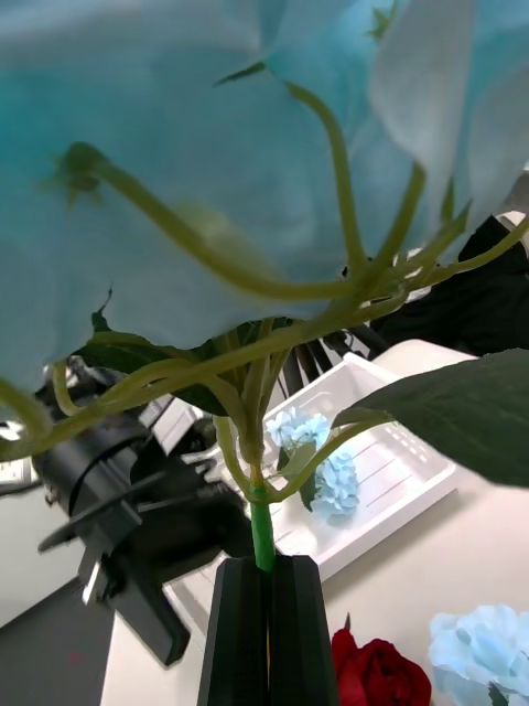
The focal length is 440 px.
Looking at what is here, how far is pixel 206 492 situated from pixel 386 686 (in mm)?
213

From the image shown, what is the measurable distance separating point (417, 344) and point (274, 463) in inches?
15.80

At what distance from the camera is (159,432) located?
0.900ft

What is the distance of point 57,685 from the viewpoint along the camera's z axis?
1.80 meters

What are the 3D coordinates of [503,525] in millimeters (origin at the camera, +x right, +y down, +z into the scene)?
(251, 176, 441)

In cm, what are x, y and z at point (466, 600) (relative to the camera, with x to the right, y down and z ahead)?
(19.3, 22.9, 39.8)

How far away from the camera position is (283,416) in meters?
0.68

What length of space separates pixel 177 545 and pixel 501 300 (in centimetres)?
121.8

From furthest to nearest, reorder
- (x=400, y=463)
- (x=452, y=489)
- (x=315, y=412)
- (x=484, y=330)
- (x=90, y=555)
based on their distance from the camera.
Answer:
(x=484, y=330) > (x=315, y=412) > (x=400, y=463) > (x=452, y=489) > (x=90, y=555)

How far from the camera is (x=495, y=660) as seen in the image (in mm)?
256

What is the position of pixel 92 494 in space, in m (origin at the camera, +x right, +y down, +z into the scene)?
(-0.106, 0.089, 0.273)

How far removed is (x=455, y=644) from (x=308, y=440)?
1.105 ft

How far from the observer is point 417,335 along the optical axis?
4.379 feet

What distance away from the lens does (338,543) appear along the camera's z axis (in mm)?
491

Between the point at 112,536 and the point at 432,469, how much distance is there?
0.43 meters

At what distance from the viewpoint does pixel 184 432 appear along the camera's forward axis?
26.6 centimetres

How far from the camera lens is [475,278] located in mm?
1298

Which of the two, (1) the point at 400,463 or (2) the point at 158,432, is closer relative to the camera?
(2) the point at 158,432

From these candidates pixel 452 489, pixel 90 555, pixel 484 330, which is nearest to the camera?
pixel 90 555

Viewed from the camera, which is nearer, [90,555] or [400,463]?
[90,555]

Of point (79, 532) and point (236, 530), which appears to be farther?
point (236, 530)

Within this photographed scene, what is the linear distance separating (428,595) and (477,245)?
1.06 m

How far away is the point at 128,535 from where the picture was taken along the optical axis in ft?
0.79
